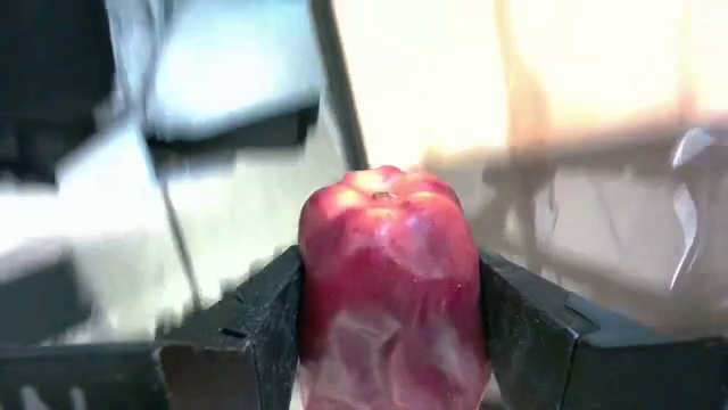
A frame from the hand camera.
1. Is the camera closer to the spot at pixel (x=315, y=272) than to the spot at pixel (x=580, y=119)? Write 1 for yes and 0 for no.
1
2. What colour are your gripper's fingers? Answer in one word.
Black
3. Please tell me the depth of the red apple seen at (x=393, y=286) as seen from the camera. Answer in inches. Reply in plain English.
Approximately 3.1 inches.
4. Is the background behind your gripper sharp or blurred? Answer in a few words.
It is blurred.
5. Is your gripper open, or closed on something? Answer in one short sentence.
The gripper is closed on a fruit-like object.
